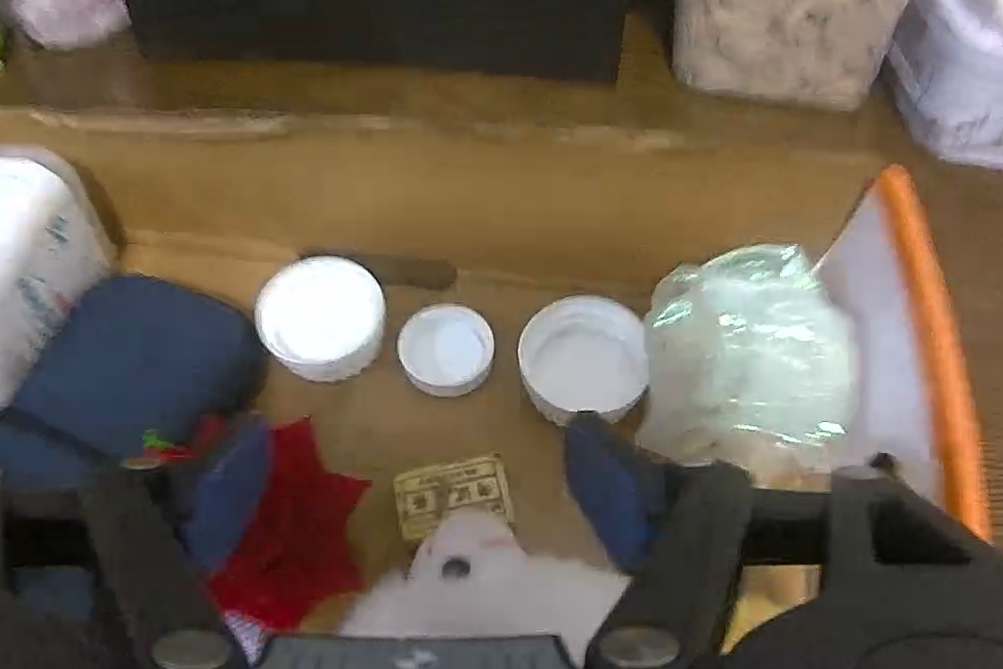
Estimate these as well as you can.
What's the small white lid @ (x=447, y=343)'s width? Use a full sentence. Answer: The width of the small white lid @ (x=447, y=343) is 3.0 cm.
